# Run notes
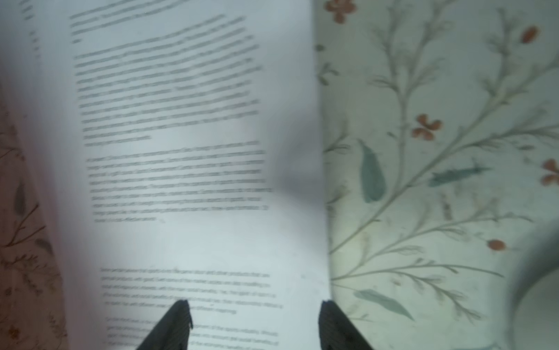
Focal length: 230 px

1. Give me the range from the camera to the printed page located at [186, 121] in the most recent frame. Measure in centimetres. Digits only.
15.5
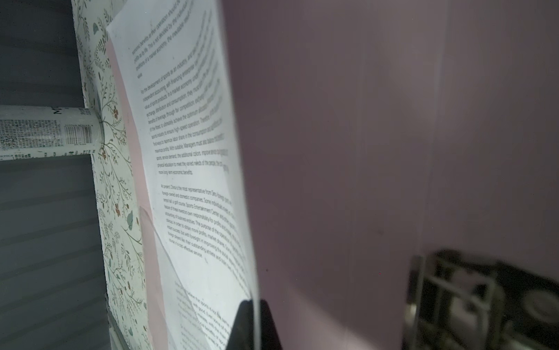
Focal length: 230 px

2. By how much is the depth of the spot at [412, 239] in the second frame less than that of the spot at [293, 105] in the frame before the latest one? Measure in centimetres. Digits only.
7.0
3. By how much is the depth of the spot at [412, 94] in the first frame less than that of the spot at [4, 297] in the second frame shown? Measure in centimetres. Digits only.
20.2
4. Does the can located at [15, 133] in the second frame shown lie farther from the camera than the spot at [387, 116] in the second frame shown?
Yes
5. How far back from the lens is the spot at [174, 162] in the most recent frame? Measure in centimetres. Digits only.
16.4
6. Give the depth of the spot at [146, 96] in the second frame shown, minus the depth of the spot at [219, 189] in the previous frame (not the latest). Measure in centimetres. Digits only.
2.5
